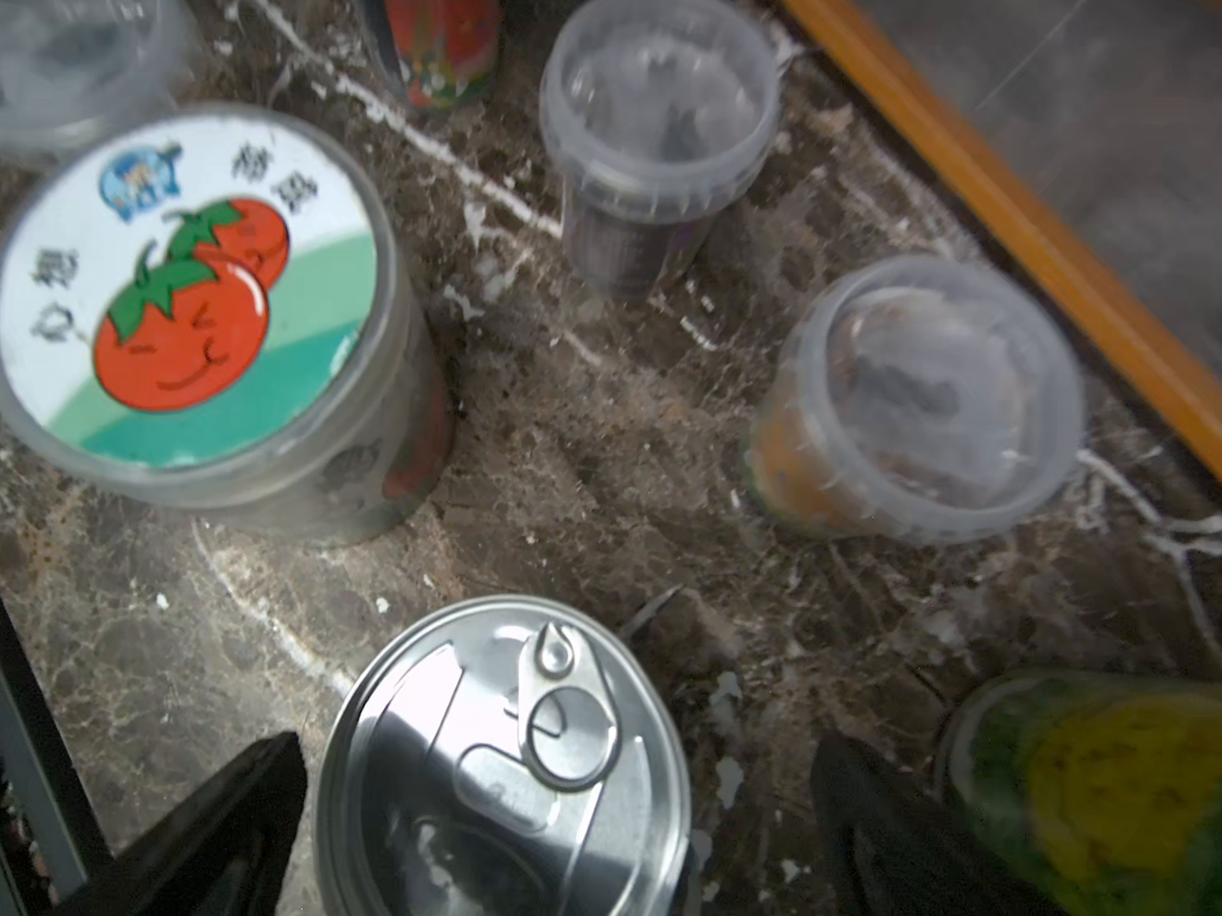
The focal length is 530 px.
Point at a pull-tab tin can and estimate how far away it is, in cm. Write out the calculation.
Position in the image: (507, 771)
Opposite edges: (325, 755), (682, 755)
Size in pixels = 682 - 325 = 357 px
Real size ~ 7.3 cm
Depth = focal length * real size / size in pixels = 530 * 7.3 / 357 = 10.8 cm
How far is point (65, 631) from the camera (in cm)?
17.1
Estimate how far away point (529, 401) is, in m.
0.195
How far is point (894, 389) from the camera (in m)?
0.134
